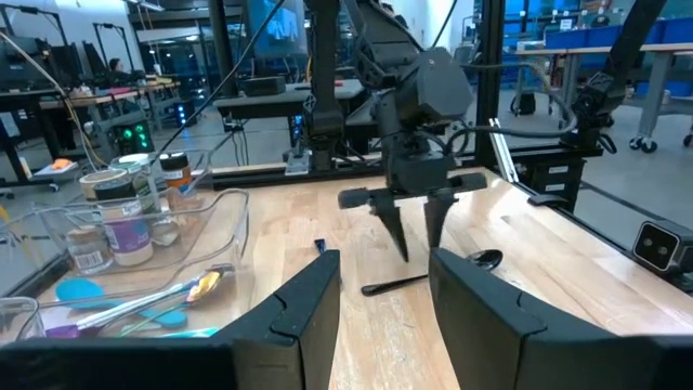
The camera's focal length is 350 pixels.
- Relative to the hand, does the spoon located at (487, 259) fall on the left or right?
(A) left
(B) right
- B
- Along the approach vector, what's the offset from the TCP to the spoon located at (487, 259)?
(A) 21 inches
(B) 11 inches
(C) 6 inches
(D) 41 inches
- B
